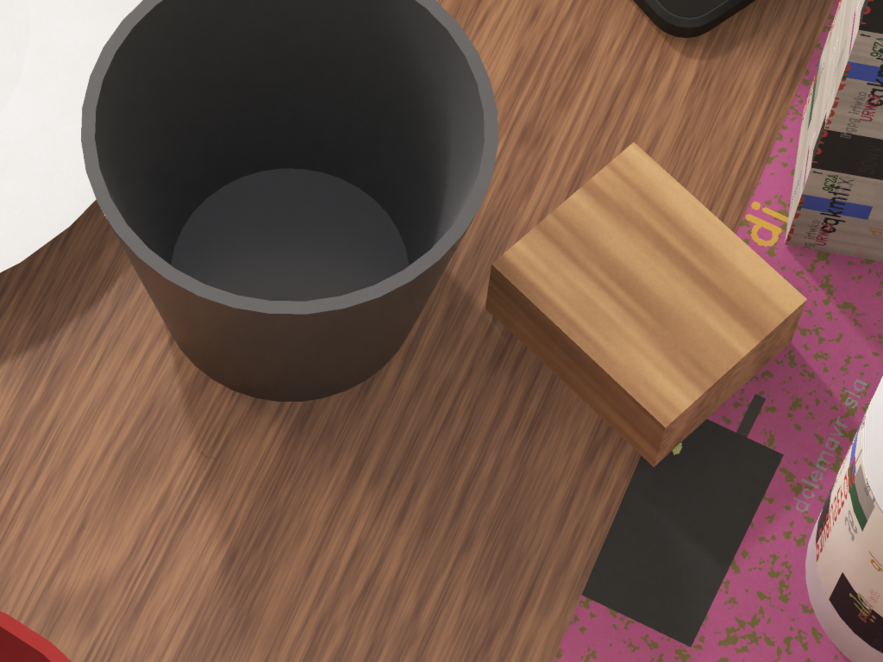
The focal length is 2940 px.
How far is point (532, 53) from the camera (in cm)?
73.3
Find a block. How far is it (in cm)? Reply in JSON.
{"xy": [643, 302], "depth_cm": 67.9}
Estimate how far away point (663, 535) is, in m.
0.68
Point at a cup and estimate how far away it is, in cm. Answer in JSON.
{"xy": [289, 177], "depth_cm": 71.1}
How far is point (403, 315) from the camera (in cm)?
65.0
